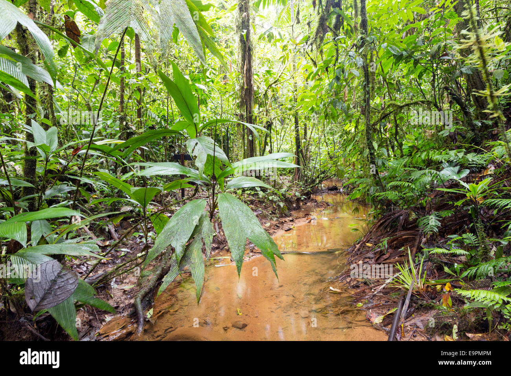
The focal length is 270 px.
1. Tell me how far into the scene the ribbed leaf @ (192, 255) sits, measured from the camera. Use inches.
About 34.9 in.
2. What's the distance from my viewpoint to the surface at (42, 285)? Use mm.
About 752 mm.
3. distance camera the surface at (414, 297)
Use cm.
About 131.6 cm.
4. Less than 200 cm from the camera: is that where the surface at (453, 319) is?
Yep.
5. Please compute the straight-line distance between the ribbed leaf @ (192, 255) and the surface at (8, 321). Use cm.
About 74.0 cm.
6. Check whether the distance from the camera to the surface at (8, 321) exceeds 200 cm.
Nope.
